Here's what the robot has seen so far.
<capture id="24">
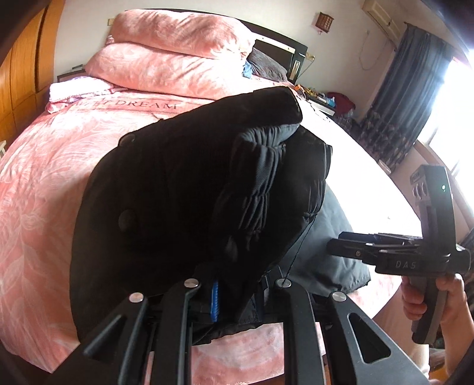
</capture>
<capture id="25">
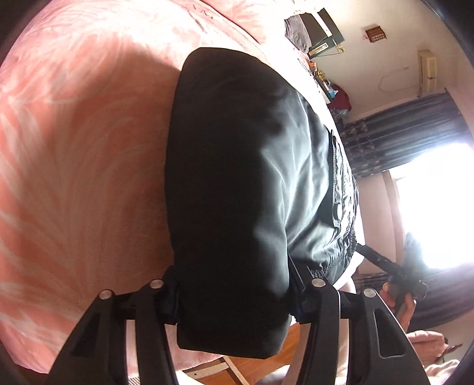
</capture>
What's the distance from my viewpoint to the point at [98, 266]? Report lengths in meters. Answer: That's 0.08 m.
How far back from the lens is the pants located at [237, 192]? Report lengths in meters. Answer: Depth: 0.09 m.
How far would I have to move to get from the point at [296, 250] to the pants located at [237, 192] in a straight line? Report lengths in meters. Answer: Approximately 0.10 m.
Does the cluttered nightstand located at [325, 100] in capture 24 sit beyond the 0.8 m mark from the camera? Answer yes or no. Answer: yes
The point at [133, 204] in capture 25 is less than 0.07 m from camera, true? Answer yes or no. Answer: no
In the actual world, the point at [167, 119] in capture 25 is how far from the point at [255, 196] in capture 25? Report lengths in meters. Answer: About 0.11 m apart.
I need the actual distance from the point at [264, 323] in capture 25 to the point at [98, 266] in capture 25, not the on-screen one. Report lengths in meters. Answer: Around 0.10 m.
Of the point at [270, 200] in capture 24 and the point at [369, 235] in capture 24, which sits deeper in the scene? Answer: The point at [369, 235] in capture 24 is farther.
